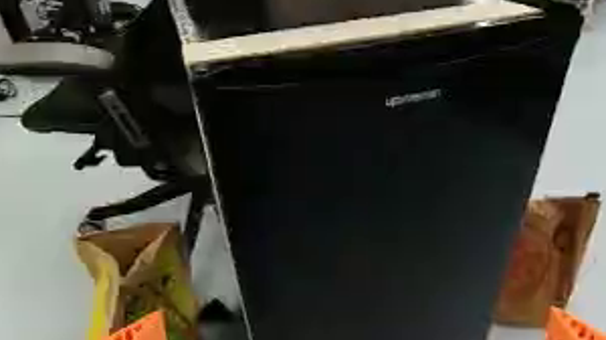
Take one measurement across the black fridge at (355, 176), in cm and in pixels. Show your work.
Real span ≈ 44.4 cm
Opposite edges: (220, 210), (547, 128)
Span in pixels = √((547 - 220)² + (210 - 128)²) = 337 px
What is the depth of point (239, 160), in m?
0.510
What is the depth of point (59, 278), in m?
1.305
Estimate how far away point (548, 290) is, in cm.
112.9
